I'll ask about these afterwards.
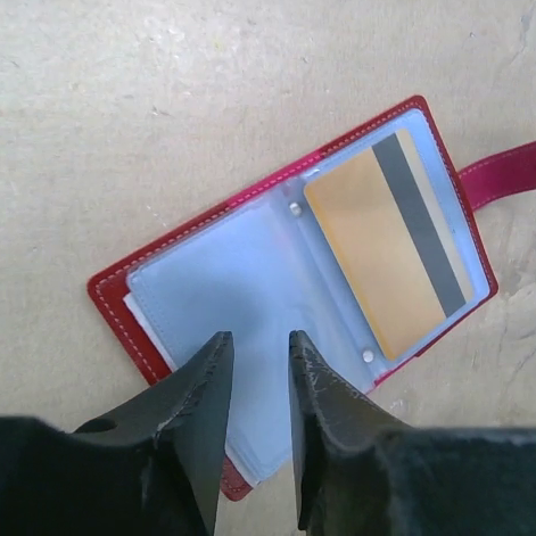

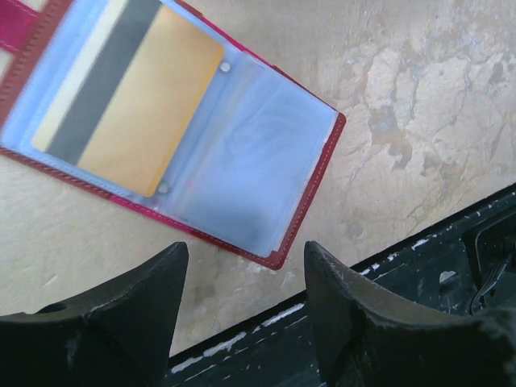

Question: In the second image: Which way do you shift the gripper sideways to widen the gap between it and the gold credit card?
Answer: right

